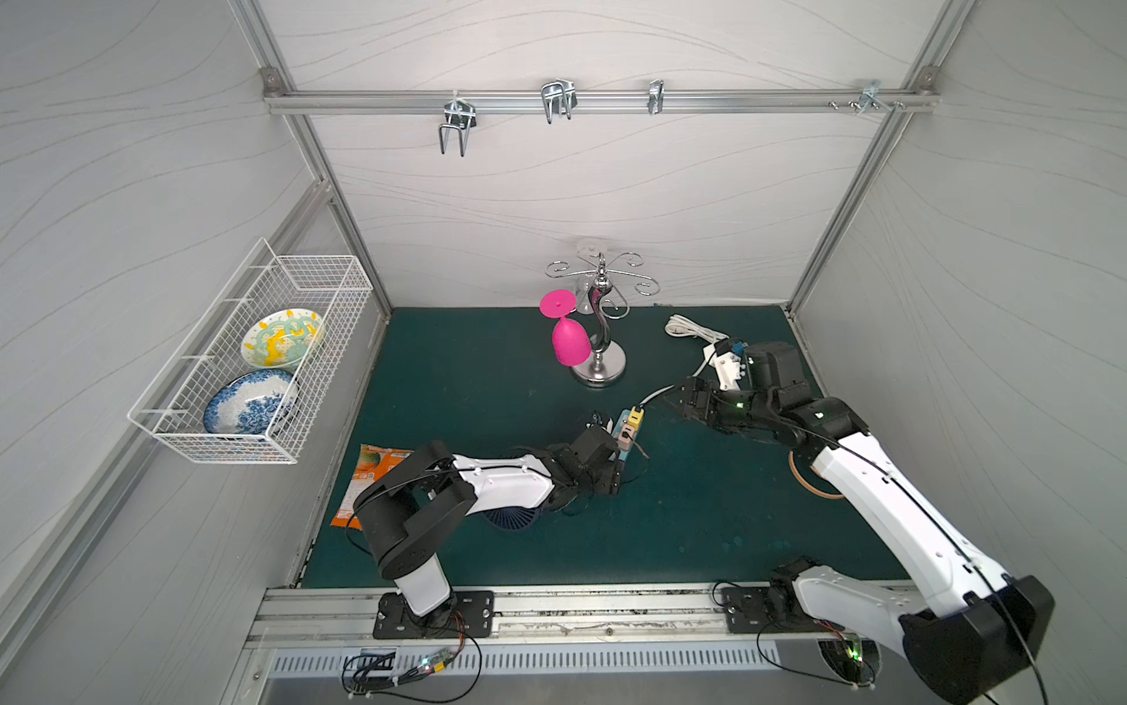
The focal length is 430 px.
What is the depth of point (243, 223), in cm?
73.8
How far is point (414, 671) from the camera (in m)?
0.69
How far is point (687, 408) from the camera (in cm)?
66.0
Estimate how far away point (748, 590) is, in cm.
76.9
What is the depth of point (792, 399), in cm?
57.7
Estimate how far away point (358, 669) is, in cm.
70.5
